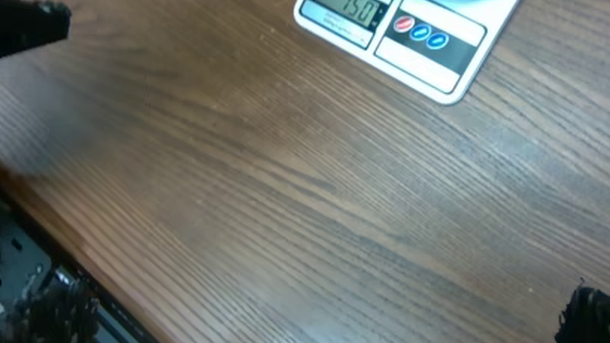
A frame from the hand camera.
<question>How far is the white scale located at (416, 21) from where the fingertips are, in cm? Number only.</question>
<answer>29.8</answer>
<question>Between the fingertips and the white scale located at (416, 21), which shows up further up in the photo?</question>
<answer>the white scale located at (416, 21)</answer>
